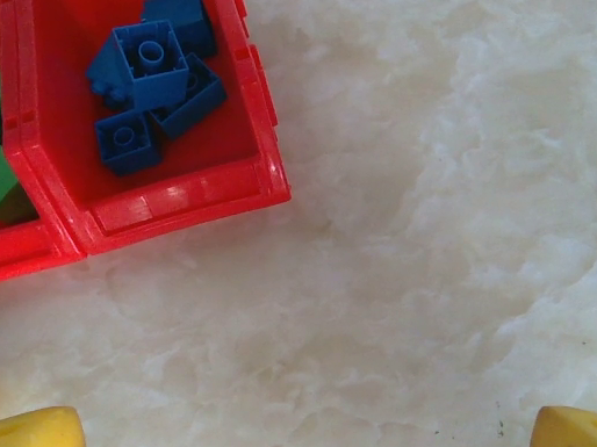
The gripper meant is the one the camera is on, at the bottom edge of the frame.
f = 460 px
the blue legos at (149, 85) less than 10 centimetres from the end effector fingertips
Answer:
No
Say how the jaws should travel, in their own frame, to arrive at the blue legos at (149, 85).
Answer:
Left 8.7 centimetres / up 4.9 centimetres / forward 20.0 centimetres
